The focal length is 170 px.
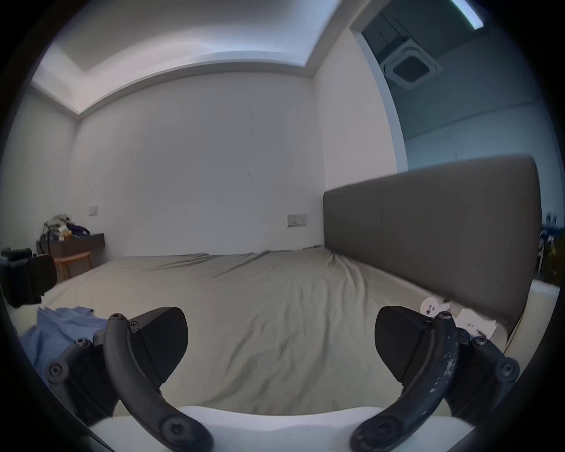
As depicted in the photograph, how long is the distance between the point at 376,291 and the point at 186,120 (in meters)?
1.90

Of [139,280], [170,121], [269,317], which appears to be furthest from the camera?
[170,121]

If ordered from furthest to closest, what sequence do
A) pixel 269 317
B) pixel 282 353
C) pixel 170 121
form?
pixel 170 121, pixel 269 317, pixel 282 353

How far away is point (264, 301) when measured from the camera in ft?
2.00

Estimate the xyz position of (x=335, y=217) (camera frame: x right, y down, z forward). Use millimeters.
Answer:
(414, -72, 1257)

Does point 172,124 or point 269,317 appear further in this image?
point 172,124

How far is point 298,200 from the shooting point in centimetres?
146.8

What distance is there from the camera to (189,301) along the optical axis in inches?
22.60

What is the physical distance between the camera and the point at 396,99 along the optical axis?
144.54 inches

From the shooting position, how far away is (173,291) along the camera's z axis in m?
0.64

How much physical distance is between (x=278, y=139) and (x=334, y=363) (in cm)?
157.0

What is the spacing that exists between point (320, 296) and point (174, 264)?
3.360 feet

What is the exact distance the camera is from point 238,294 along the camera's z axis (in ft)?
2.17

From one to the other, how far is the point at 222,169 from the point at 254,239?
66.1 centimetres

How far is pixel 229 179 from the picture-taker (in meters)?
1.33

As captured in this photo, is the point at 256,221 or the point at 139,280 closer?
the point at 139,280

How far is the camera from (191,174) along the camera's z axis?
4.112 ft

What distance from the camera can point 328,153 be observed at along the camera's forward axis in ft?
4.52

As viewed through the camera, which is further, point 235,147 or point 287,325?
point 235,147

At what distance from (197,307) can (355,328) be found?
1.824 feet

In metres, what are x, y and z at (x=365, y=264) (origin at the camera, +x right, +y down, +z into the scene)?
(0.505, 0.230, 0.919)

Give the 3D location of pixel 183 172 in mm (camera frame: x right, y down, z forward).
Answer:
(-856, -464, 1236)

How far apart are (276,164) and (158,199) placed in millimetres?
1106
